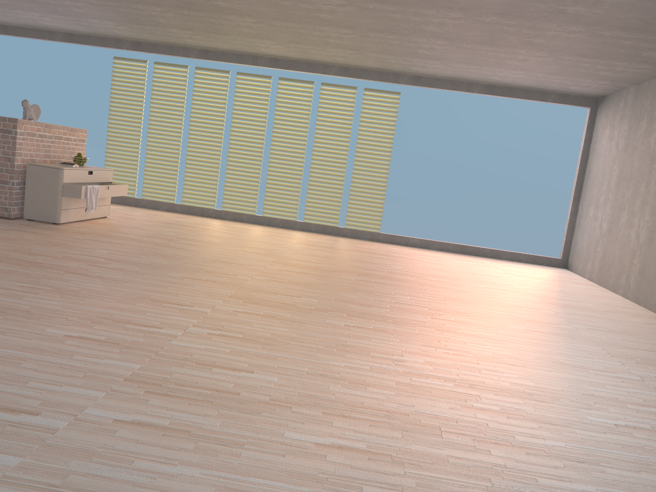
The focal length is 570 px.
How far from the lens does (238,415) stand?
2.17m

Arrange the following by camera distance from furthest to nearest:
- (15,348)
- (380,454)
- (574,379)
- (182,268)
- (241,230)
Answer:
(241,230), (182,268), (574,379), (15,348), (380,454)

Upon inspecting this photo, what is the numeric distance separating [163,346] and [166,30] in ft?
19.1

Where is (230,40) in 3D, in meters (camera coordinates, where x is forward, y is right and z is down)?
(7.51, -1.29, -2.72)

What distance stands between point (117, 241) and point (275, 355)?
3.25 meters

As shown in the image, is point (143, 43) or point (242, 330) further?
point (143, 43)

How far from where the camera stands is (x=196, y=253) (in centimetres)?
551

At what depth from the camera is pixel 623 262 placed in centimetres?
651

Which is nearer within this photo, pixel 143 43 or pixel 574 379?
pixel 574 379

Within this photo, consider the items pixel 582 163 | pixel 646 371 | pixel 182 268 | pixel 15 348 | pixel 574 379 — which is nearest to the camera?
pixel 15 348

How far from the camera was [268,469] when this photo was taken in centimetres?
181

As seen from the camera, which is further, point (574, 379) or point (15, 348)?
point (574, 379)

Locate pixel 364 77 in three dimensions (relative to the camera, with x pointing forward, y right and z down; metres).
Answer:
(8.28, 0.53, -2.45)

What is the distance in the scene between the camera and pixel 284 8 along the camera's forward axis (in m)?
5.61

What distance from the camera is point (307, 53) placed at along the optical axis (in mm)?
7662

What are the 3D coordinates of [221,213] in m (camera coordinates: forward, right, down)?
(8.72, -1.63, -0.50)

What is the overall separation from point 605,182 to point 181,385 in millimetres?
6689

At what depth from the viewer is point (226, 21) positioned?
6465 mm

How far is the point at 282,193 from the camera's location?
28.3 feet

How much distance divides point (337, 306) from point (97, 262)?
1.95 meters

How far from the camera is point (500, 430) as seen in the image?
7.72 feet

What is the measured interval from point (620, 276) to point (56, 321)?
5972 mm

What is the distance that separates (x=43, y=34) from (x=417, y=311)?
7.58 m
